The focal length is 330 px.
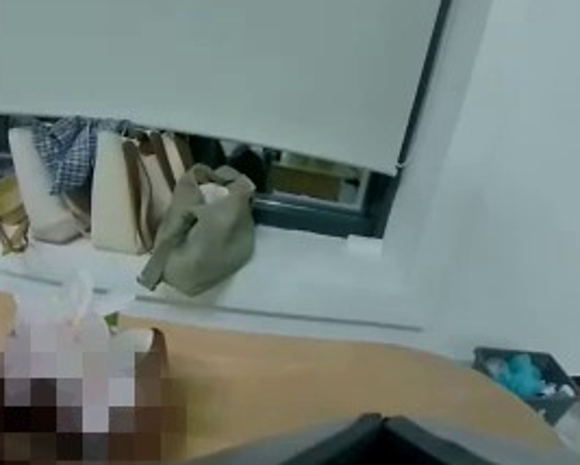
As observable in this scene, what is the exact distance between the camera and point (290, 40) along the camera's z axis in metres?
0.734

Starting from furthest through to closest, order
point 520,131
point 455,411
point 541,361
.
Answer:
1. point 541,361
2. point 520,131
3. point 455,411

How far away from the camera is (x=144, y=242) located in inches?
28.08

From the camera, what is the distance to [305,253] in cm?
86.1

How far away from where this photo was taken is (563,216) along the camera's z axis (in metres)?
0.633

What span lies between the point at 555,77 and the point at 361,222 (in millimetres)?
663

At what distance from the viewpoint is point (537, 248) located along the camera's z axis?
666mm

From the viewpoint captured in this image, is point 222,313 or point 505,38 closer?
point 505,38

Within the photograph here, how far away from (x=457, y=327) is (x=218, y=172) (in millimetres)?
722

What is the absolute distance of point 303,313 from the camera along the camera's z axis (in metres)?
0.750

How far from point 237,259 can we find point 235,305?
0.110m

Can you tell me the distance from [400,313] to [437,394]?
1.337 ft

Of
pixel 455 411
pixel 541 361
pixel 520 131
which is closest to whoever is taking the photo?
pixel 455 411

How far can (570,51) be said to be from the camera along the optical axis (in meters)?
0.504

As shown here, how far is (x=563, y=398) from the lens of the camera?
54.3 cm

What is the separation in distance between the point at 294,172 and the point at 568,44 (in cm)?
90.0

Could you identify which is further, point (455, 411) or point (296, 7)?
point (296, 7)

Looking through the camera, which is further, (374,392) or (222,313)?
(222,313)

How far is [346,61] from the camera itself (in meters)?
0.746

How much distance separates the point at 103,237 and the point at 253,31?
563mm

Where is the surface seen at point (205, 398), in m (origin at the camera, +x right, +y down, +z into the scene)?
(-0.093, 0.166, 0.320)

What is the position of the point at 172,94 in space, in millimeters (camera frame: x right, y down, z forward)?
(-290, -328, 786)

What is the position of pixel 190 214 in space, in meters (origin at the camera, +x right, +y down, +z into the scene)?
(-0.182, -0.034, 0.616)
